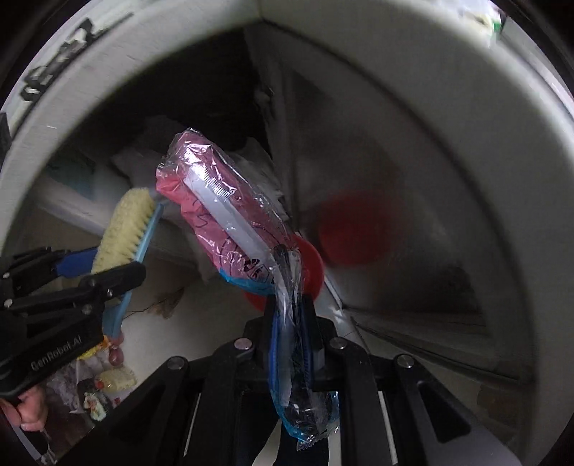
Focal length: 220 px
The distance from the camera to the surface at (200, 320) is 69 cm.
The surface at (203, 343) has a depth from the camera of 67 cm.
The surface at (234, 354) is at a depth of 7 cm.
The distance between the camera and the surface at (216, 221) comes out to 12 cm.
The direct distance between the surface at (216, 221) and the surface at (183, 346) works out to 74 cm.
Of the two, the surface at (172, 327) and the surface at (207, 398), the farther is the surface at (172, 327).
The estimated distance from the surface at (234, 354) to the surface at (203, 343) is 73 cm.
